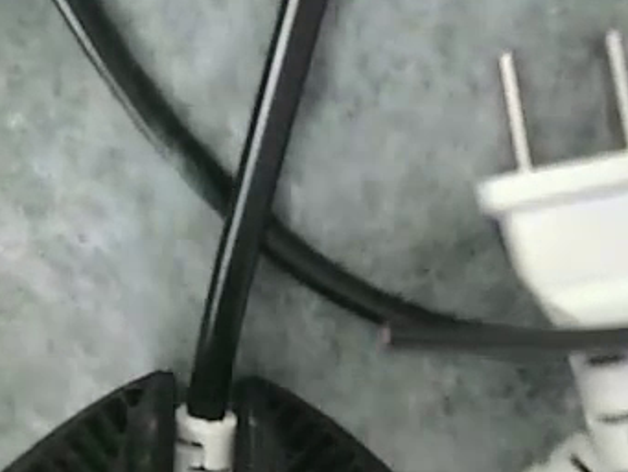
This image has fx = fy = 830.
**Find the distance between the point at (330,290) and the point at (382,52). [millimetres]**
about 31 mm

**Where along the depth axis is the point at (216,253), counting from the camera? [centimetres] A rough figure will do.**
about 11 cm

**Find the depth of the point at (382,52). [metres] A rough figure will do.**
about 0.10 m

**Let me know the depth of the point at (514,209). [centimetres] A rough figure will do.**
about 10 cm

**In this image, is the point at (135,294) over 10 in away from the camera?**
no

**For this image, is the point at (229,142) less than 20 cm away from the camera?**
yes

